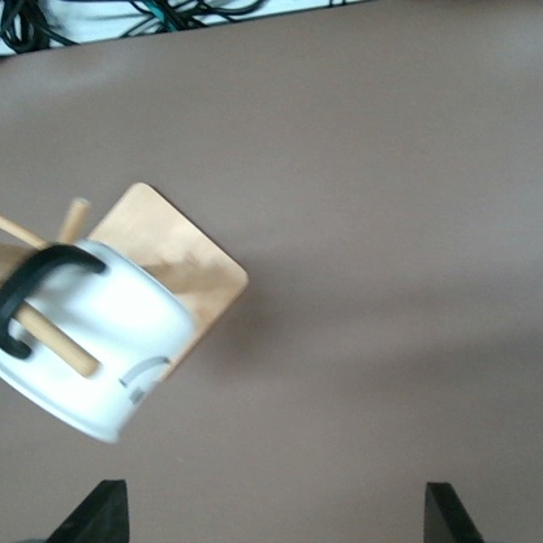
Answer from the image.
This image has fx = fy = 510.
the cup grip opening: 9.6 cm
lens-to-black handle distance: 23.6 cm
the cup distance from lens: 26.3 cm
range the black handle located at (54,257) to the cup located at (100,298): 3.5 cm
